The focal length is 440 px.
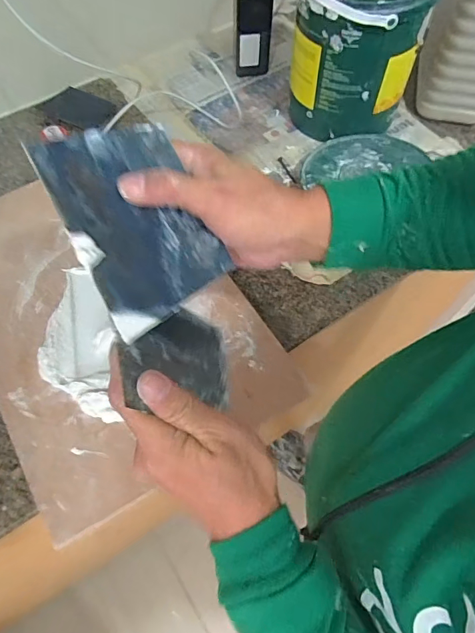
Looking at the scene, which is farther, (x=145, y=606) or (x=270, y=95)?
(x=145, y=606)

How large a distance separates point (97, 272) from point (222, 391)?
145 mm

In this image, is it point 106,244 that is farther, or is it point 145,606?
point 145,606

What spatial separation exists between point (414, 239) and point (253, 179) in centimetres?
13.6

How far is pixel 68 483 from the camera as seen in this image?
1.469 feet

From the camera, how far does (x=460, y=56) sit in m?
0.61

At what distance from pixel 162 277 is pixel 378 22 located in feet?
1.33

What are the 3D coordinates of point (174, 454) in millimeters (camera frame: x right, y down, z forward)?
(-39, 83, 269)

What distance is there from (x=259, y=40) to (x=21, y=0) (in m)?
0.35

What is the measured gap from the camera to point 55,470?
1.484 feet

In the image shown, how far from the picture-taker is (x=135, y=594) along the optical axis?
116.6cm

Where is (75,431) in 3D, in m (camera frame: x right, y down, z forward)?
(-0.173, 0.122, 0.469)

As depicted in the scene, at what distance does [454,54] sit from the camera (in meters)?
0.61

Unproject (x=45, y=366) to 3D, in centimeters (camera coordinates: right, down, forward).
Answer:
(-21.4, 5.5, 48.7)

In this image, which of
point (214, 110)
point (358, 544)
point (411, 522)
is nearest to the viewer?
point (411, 522)

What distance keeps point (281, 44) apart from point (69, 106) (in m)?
0.38

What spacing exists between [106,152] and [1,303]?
1.055 feet

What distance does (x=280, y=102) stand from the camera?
27.50 inches

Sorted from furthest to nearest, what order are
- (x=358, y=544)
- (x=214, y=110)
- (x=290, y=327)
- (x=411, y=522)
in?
(x=214, y=110)
(x=290, y=327)
(x=358, y=544)
(x=411, y=522)

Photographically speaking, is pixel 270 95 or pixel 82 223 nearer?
pixel 82 223

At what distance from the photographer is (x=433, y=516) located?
254 mm

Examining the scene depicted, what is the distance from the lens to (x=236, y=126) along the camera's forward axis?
2.182 feet

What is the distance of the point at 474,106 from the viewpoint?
670 mm
